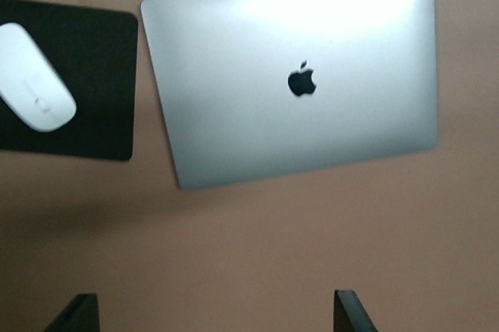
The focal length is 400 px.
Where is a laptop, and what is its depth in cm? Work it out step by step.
Pixel: (287, 74)
Opposite edges: (160, 95), (435, 51)
Size in the image = √((435 − 160)² + (95 − 51)²) = 278 px
Real size ≈ 30.1 cm
Distance = focal length × real size / size in the image = 400 × 30.1 / 278 = 43.3 cm
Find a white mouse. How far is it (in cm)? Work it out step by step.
Pixel: (15, 66)
Opposite edges: (1, 96), (49, 62)
Size in the image = √((49 − 1)² + (96 − 62)²) = 59 px
Real size ≈ 5.9 cm
Distance = focal length × real size / size in the image = 400 × 5.9 / 59 = 40.0 cm
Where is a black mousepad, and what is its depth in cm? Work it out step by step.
Pixel: (88, 43)
Opposite edges: (22, 150), (35, 2)
Size in the image = √((35 − 22)² + (150 − 2)²) = 149 px
Real size ≈ 15.7 cm
Distance = focal length × real size / size in the image = 400 × 15.7 / 149 = 42.1 cm
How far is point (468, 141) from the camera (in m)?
0.47
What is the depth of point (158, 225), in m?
0.47
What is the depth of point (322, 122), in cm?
44.4
